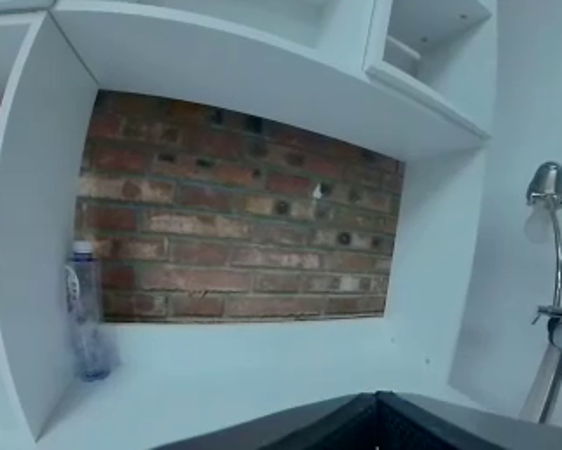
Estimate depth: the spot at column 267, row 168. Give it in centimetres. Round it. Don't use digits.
sixty-one centimetres
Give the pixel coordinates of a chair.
no chair visible
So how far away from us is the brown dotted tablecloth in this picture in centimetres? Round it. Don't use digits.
not found
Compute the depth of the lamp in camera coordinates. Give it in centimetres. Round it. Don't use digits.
twenty-two centimetres
